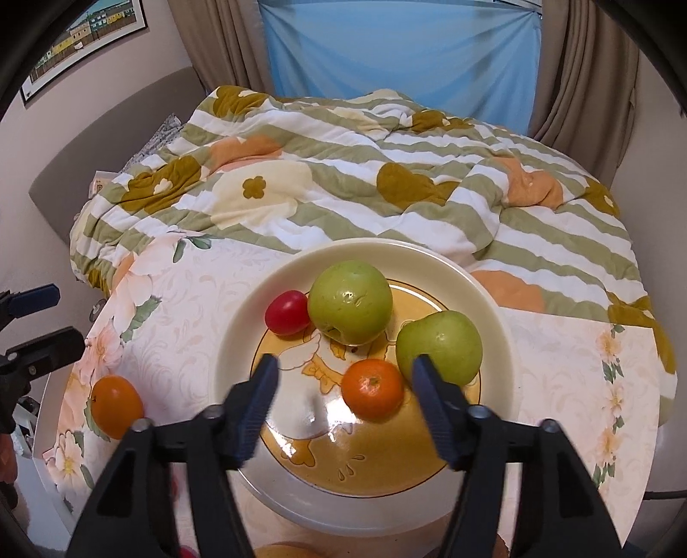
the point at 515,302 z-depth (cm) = 33.8
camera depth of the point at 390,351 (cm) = 18.1
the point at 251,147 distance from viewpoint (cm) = 66.9
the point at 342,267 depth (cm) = 16.9
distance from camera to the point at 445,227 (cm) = 40.5
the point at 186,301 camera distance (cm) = 23.1
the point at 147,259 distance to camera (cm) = 27.4
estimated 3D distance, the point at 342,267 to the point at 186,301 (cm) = 17.1
